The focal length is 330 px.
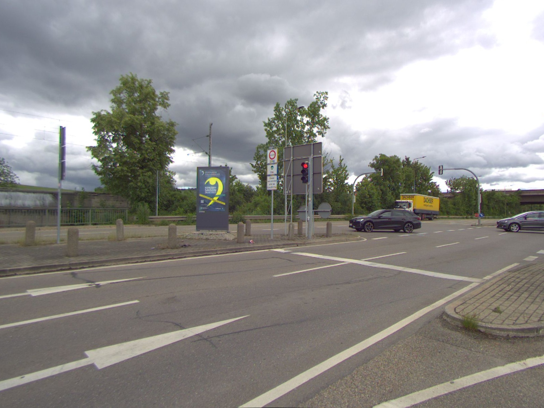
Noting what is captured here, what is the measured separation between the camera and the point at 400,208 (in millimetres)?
51182

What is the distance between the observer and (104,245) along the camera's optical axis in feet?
33.5

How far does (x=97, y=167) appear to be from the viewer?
23769 millimetres

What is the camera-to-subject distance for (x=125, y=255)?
8.55 meters

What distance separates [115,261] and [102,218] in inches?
567

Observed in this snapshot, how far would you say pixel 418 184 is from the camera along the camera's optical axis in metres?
65.1

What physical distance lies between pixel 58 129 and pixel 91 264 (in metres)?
5.59

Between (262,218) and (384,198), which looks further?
(384,198)

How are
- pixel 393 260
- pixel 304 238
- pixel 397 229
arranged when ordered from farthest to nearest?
pixel 397 229 > pixel 304 238 > pixel 393 260

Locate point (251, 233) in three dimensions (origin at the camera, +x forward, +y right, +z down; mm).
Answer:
(15574, -934, 1309)

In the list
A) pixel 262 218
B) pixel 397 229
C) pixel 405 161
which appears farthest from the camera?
pixel 405 161

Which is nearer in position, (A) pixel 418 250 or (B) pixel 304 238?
(A) pixel 418 250

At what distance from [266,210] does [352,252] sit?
23.3 meters

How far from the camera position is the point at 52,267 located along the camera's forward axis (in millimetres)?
7414

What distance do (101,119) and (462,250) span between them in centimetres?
2195

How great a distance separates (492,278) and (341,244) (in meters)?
6.48

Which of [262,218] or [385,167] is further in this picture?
[385,167]

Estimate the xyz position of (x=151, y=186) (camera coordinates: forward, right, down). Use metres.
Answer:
(24.49, -8.75, -1.24)

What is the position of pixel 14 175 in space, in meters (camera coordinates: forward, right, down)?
(44.83, -34.22, -3.63)

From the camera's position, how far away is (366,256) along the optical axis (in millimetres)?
9848

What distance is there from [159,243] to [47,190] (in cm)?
1992

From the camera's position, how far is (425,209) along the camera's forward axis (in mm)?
56744

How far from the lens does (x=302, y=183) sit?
16.5m
